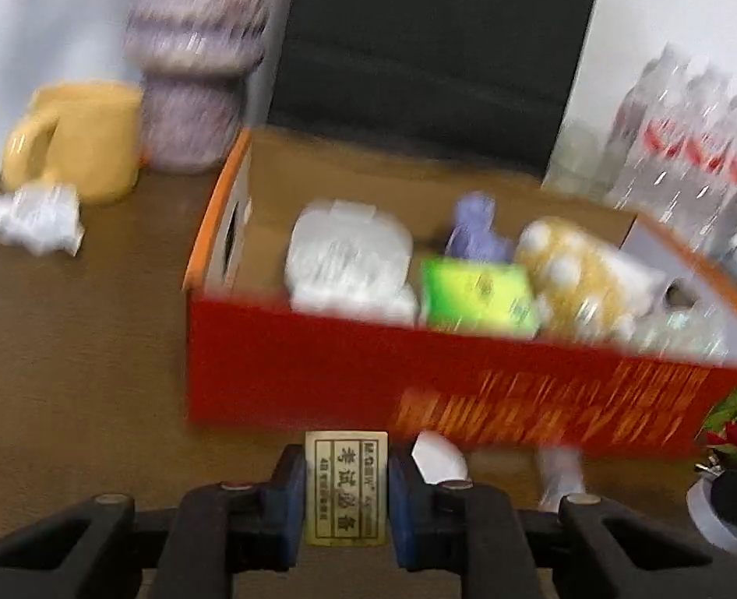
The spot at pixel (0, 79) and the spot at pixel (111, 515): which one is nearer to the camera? That's the spot at pixel (111, 515).
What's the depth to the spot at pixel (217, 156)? It's roughly 52.3 cm from the lens.
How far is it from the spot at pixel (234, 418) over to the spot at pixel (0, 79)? Just about 58.7 cm.
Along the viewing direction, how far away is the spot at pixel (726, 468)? The depth is 18.0 cm.
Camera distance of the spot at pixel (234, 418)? Around 23.4 cm.
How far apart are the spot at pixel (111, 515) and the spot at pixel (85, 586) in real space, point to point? I get 2.0 cm.
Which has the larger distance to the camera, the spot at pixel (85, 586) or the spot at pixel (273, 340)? It would be the spot at pixel (273, 340).
